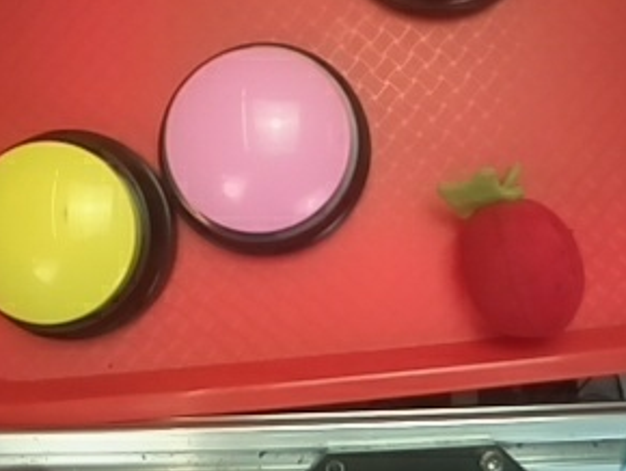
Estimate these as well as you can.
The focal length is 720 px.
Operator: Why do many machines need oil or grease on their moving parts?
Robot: It reduces friction and wear between the parts.
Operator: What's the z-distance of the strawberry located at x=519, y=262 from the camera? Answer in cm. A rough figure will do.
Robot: 27
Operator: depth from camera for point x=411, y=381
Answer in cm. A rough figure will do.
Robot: 28
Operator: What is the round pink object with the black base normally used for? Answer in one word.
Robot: Pressing
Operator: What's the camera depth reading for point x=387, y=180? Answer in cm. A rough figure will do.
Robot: 30
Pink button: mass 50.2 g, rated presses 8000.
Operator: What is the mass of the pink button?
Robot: 50.2 g
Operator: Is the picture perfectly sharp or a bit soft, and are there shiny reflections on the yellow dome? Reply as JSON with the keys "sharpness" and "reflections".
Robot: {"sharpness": "a bit soft", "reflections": true}
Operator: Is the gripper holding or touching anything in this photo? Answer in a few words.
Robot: Nothing that can be seen
